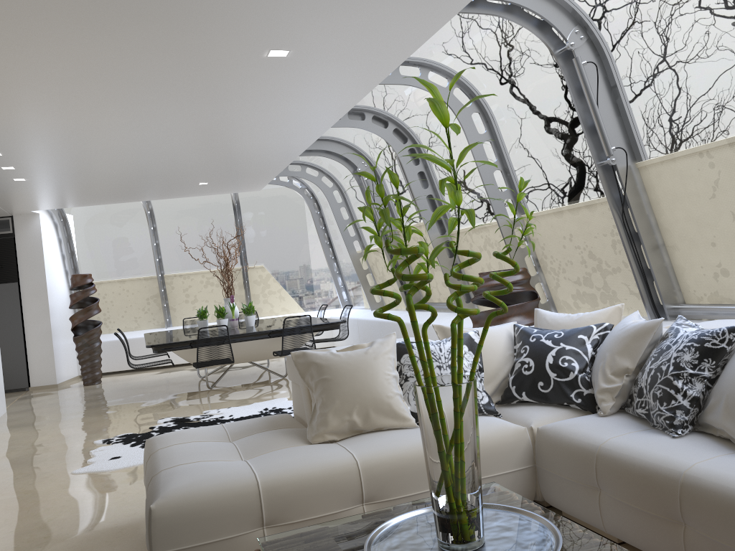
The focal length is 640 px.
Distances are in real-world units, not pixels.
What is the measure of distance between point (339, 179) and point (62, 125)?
517 cm

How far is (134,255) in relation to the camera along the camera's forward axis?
1179cm

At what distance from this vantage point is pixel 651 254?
4732 millimetres

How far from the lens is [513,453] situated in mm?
3158

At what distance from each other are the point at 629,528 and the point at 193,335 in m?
6.74

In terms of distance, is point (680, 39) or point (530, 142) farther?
point (530, 142)

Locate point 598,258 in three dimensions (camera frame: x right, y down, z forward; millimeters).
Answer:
(1979, -145, 5459)

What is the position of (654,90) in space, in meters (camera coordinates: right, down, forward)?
(1.98, -1.27, 4.37)

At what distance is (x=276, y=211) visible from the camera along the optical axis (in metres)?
11.9

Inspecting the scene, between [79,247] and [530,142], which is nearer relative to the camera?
[530,142]

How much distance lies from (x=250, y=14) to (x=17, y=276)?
8.59 m

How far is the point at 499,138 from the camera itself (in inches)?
242

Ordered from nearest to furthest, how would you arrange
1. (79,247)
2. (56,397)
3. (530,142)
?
(530,142) → (56,397) → (79,247)

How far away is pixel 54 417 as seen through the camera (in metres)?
7.62

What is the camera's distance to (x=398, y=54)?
15.4 ft

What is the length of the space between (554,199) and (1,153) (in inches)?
213

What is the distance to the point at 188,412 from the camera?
7.04 metres

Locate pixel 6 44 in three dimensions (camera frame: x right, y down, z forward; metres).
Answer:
(-2.17, -1.38, 3.81)

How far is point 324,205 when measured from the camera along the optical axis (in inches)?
459

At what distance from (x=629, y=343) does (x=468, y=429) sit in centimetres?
158

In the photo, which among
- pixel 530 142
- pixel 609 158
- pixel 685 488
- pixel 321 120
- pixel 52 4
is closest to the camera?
pixel 685 488

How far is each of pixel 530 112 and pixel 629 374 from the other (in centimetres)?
314

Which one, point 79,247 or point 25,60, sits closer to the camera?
point 25,60
